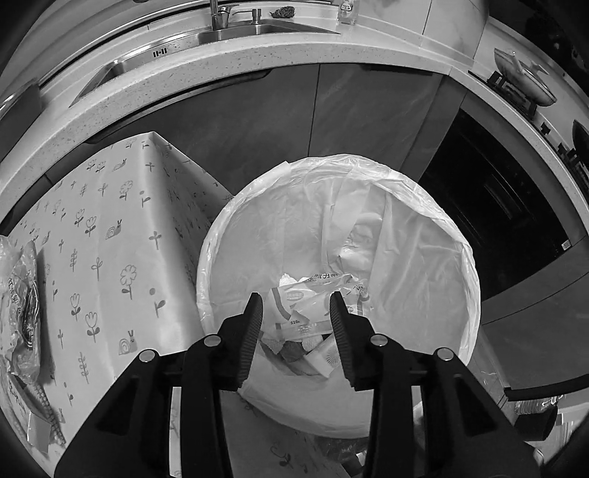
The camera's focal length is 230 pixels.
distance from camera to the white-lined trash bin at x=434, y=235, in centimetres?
21.3 cm, roughly.

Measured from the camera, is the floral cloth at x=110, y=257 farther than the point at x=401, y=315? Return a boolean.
False

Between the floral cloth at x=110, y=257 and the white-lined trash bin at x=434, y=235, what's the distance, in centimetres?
approx 31.1 cm

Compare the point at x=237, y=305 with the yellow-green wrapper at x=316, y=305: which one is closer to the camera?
That would be the point at x=237, y=305.

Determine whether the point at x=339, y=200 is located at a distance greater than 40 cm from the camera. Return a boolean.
False

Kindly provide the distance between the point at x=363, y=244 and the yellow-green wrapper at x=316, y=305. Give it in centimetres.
Just about 10.5 cm.

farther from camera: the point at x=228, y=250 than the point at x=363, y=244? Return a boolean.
False

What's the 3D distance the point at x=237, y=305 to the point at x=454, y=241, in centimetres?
It comes to 22.6 cm.

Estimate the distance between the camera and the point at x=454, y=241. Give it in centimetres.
The depth is 19.1 cm.

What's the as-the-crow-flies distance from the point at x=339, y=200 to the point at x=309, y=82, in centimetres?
Around 25.9 cm, point to point.

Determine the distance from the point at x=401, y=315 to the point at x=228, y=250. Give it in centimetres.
Best guess: 24.7 cm.

